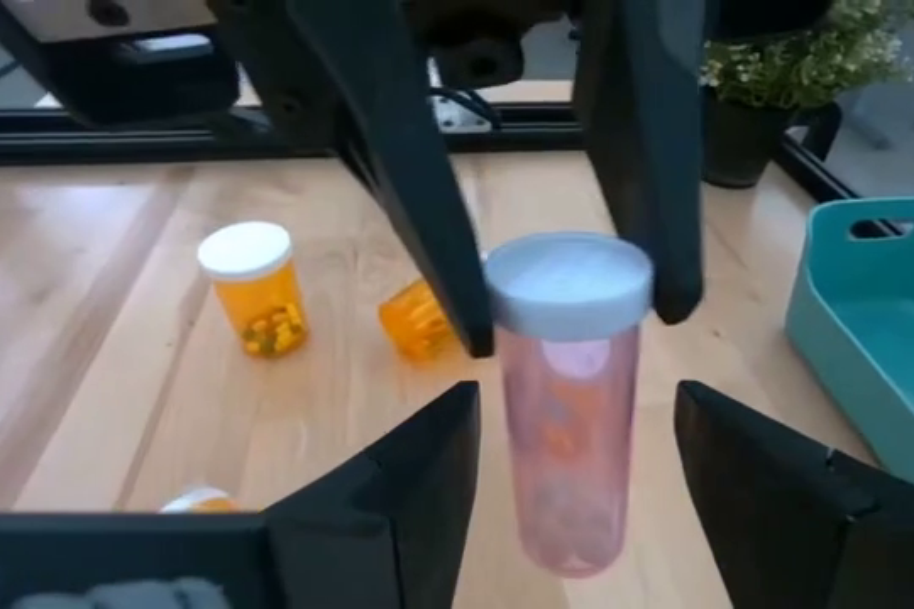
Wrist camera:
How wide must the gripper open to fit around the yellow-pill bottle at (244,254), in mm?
~40 mm.
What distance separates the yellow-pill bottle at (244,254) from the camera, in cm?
~27.7 cm.
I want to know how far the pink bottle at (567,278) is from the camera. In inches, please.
~3.2 in.
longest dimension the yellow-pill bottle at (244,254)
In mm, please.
~75 mm.
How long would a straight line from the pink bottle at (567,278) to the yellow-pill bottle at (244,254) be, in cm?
~24.8 cm.
